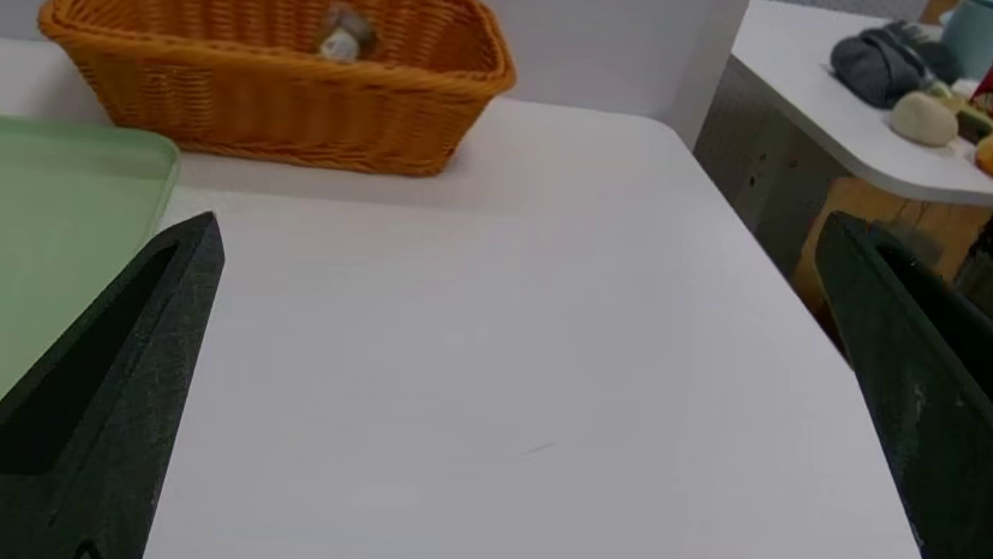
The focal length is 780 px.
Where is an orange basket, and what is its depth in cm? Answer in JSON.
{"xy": [285, 101], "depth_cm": 48.0}
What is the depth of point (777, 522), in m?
0.340
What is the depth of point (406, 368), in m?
0.381
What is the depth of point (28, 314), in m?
0.365
